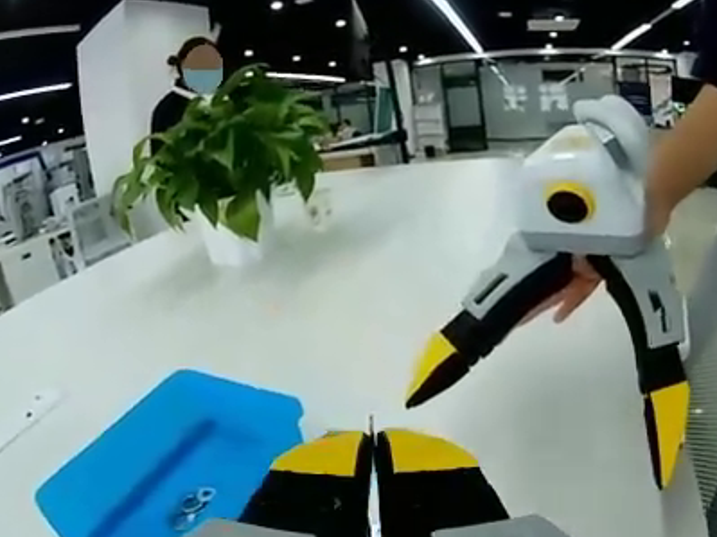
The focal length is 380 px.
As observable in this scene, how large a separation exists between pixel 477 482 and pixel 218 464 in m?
0.228

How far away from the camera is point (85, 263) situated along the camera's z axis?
204.2 centimetres

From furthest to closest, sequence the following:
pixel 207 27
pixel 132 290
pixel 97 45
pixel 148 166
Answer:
pixel 207 27 → pixel 97 45 → pixel 132 290 → pixel 148 166

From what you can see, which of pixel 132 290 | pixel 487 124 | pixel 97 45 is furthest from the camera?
pixel 487 124

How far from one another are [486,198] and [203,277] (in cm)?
65.7

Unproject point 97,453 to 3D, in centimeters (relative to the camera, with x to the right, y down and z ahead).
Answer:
(-17.7, 12.6, 19.0)

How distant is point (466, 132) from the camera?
5419 millimetres

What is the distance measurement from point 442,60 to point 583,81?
7.372 ft

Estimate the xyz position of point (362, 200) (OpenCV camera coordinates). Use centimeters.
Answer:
(1.0, -18.8, 103.6)

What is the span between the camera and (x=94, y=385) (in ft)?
1.125

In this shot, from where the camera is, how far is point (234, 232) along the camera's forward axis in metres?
0.573

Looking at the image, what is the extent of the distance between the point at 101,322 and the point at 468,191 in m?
0.895

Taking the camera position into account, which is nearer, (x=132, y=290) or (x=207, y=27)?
(x=132, y=290)

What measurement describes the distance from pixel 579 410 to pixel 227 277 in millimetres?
550

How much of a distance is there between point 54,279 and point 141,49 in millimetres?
2024

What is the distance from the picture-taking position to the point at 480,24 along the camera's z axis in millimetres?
4665

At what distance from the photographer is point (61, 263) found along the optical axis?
2112mm

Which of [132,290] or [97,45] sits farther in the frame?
[97,45]

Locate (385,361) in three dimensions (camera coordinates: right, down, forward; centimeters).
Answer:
(2.4, 8.5, 33.8)

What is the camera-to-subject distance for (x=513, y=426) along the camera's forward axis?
235 millimetres

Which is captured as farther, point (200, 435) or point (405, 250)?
point (405, 250)

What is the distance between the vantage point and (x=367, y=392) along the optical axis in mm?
303

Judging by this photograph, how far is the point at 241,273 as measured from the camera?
0.618 metres
